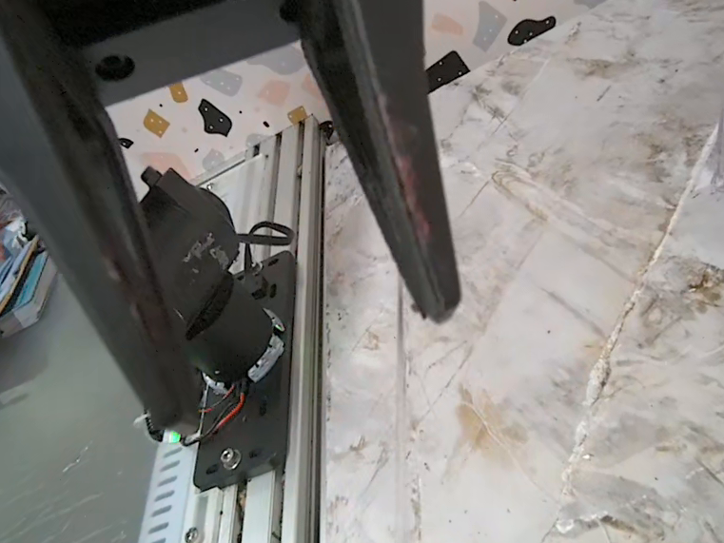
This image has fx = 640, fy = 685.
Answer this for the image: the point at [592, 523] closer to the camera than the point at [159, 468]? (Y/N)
Y
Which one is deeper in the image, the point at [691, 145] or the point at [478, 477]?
point at [691, 145]
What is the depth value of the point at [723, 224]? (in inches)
14.3
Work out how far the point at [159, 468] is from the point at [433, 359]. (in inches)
8.6
